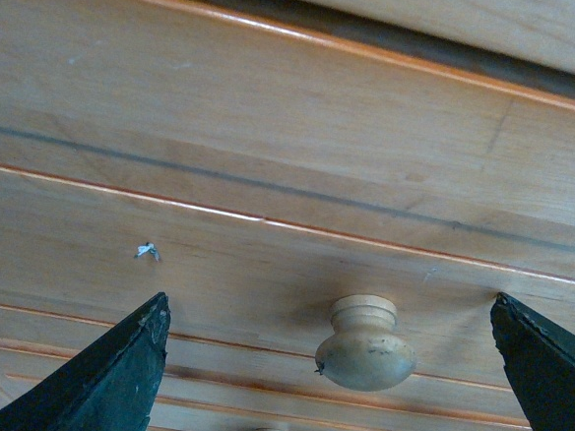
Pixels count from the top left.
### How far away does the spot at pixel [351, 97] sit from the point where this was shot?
0.064 meters.

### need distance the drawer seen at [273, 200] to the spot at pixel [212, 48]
0.033 meters.

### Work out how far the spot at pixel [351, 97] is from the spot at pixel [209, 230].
0.045 meters.

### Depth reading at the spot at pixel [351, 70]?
0.061 meters.

